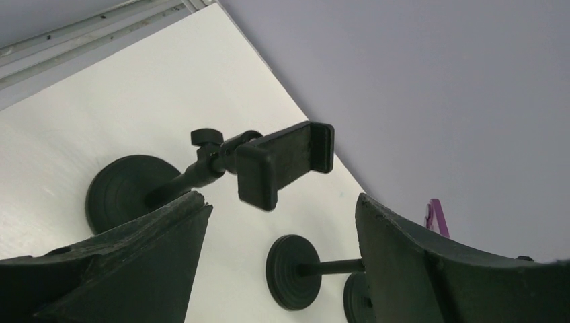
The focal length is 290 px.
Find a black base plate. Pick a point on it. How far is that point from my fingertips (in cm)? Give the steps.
Where the fingertips would meet: pixel (279, 197), depth: about 14.9 cm
Black base plate: pixel (137, 173), depth: about 31.6 cm
Forward = object depth - fingertip depth = 31.6 - 14.9 = 16.7 cm
Right of the fingertips: about -16.0 cm
Down from the fingertips: about -0.7 cm
Straight-line distance = sqrt(forward^2 + right^2 + down^2) = sqrt(16.7^2 + (-16.0)^2 + (-0.7)^2) = 23.1 cm
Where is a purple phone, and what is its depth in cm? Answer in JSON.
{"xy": [434, 219], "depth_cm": 28.6}
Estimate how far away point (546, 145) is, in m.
0.493
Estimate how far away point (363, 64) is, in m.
0.517
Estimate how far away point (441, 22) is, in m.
0.434
